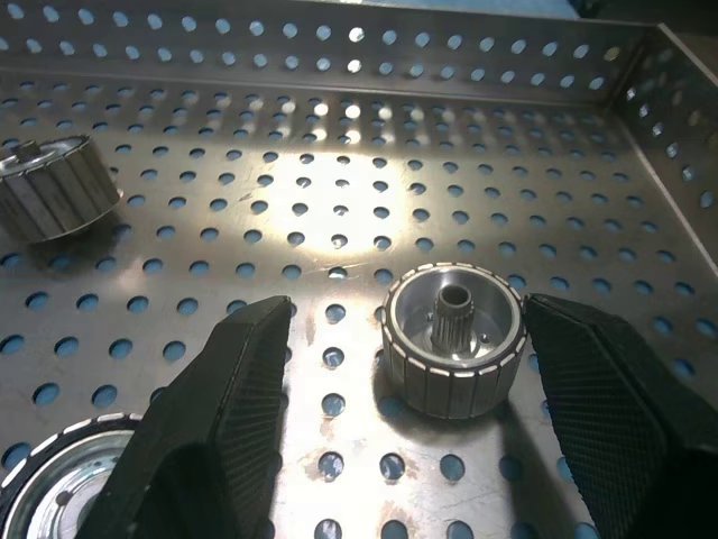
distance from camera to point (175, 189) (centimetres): 16.7
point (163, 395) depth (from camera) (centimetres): 6.8
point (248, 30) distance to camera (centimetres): 20.3
